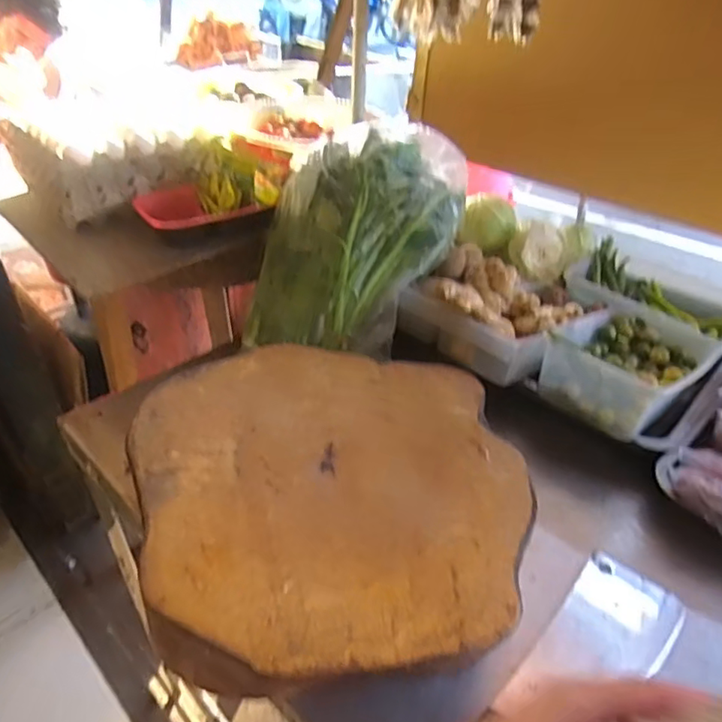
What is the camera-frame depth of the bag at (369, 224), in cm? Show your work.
Edge pixels: (390, 120), (333, 350)
Physical size across the line of sight ≈ 33.9 cm
Size in the image = sqrt((390 - 333)^2 + (350 - 120)^2) = 237 px
Focal length ≈ 570 px
Distance = focal length * physical size / size in the image = 570 * 33.9 / 237 = 81.5 cm
